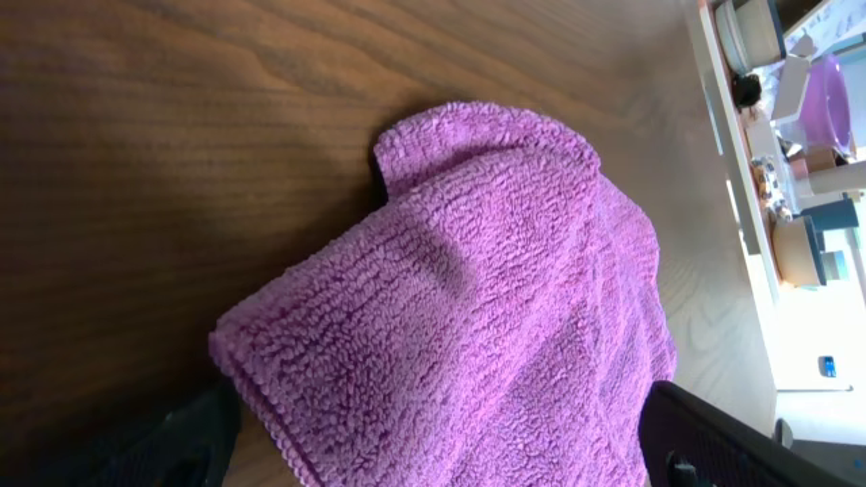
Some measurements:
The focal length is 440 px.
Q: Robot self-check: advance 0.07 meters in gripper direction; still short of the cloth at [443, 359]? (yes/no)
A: No.
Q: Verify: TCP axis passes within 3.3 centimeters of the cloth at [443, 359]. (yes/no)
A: Yes.
